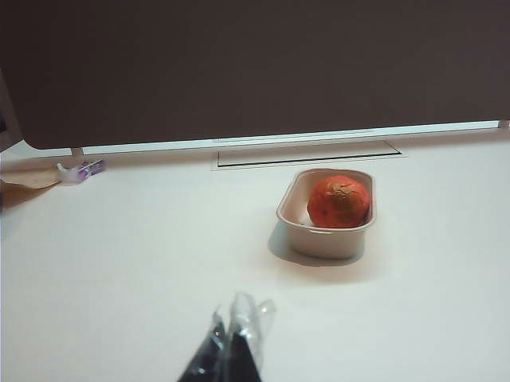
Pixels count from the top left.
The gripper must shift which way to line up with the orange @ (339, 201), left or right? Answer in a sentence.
To reach the orange @ (339, 201), the hand has to go right.

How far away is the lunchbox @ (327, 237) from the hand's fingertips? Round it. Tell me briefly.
Straight-line range from the fingertips to the lunchbox @ (327, 237): 30cm.

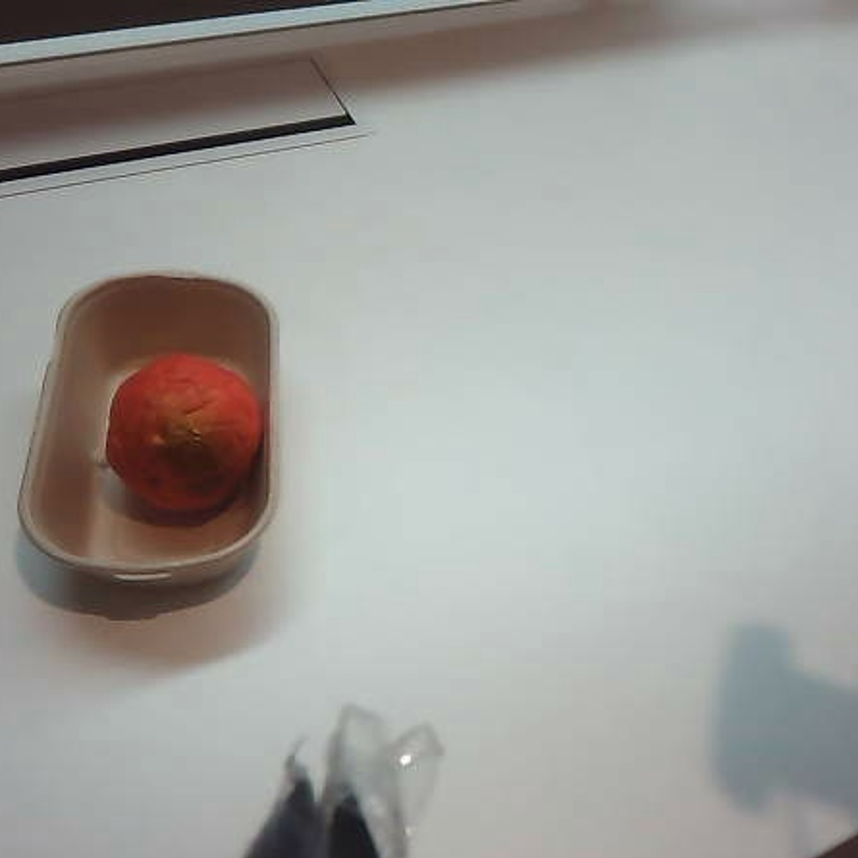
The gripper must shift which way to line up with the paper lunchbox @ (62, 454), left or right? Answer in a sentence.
To reach the paper lunchbox @ (62, 454), the hand has to go left.

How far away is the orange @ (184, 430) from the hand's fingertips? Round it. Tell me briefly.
Straight-line range from the fingertips to the orange @ (184, 430): 32cm.

